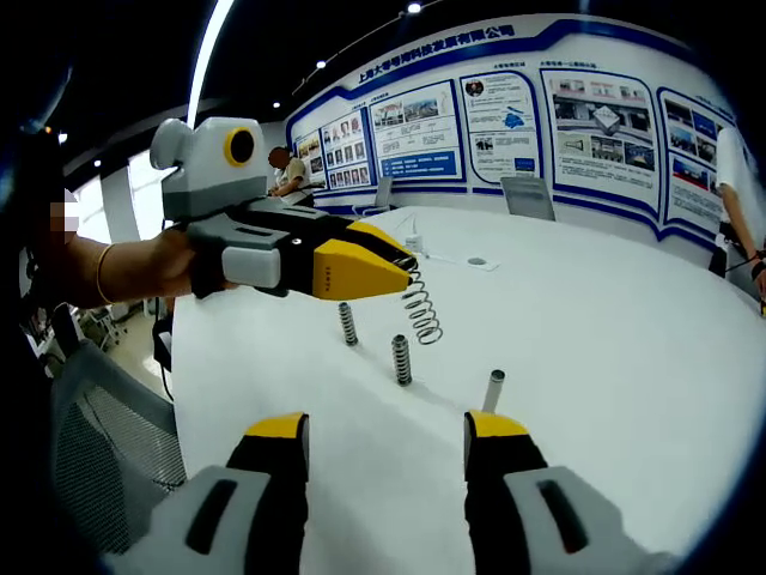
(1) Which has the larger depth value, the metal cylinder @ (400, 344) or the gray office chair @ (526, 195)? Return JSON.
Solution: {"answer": "gray office chair"}
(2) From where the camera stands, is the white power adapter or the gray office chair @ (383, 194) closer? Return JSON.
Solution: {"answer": "white power adapter"}
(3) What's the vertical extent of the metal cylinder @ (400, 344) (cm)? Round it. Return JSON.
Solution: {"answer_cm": 6}
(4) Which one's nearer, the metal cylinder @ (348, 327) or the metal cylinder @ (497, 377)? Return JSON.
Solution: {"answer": "metal cylinder @ (497, 377)"}
